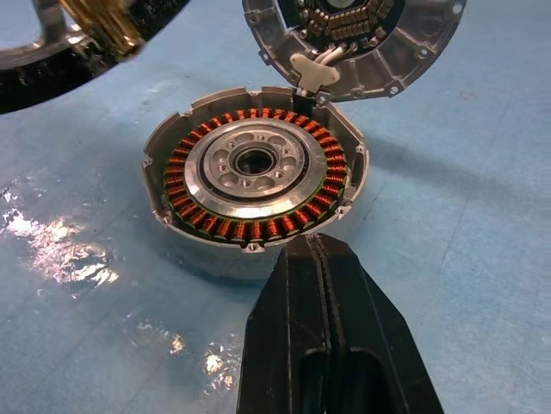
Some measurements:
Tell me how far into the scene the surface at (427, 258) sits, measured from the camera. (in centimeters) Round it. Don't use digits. fifteen centimetres
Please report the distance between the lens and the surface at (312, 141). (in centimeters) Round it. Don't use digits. fifteen centimetres
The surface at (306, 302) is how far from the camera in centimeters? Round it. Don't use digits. seven centimetres
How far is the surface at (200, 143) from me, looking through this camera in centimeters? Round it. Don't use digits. sixteen centimetres
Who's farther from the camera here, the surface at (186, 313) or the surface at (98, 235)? the surface at (98, 235)
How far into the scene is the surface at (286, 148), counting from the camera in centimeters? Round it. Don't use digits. fifteen centimetres
